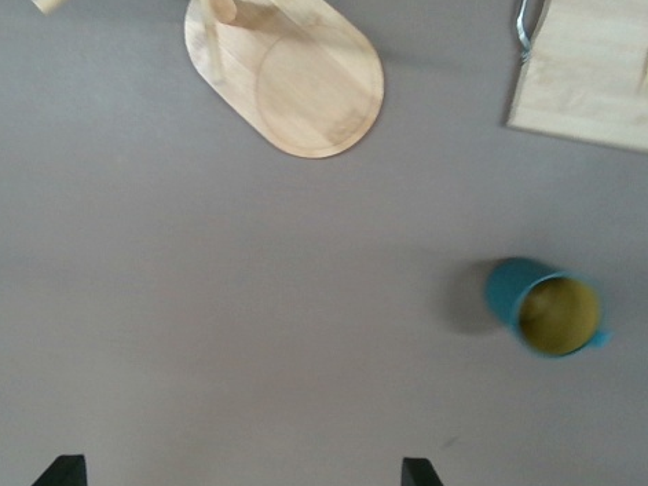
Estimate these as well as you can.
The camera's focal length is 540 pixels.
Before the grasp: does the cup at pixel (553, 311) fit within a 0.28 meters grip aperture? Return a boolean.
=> True
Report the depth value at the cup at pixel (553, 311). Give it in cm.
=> Roughly 55.8 centimeters
